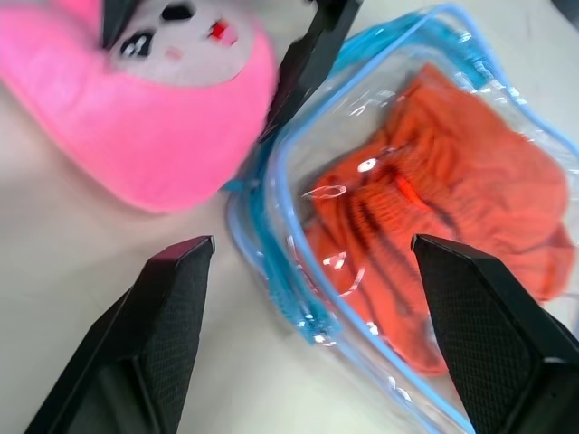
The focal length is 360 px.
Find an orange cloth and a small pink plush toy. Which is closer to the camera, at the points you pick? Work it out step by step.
Orange cloth: at (443, 171), depth: about 20.6 cm
Small pink plush toy: at (159, 113), depth: about 12.6 cm
Compare the depths: 12.6 < 20.6
Closer to the camera: small pink plush toy
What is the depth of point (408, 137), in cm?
20.6
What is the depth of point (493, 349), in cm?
6.6
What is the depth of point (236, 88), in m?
0.136
